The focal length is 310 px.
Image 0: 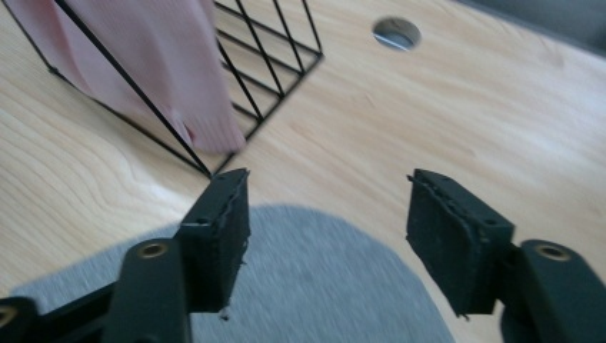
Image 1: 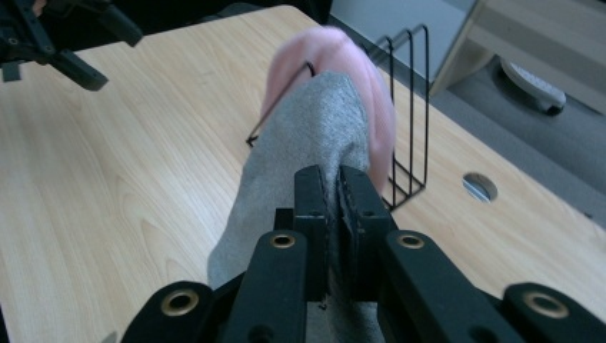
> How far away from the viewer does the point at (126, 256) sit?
31.1 cm
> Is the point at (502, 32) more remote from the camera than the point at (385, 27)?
no
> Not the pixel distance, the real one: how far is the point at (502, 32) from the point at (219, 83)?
123.1 cm
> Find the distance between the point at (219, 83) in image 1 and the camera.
49.3 cm
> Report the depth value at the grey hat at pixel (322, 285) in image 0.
19.9 cm
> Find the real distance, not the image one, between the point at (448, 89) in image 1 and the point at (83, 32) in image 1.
168.5 cm
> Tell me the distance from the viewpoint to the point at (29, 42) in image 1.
26.2 cm
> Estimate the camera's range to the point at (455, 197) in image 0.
7.9 cm
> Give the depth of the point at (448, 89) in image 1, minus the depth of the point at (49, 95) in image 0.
133.9 cm
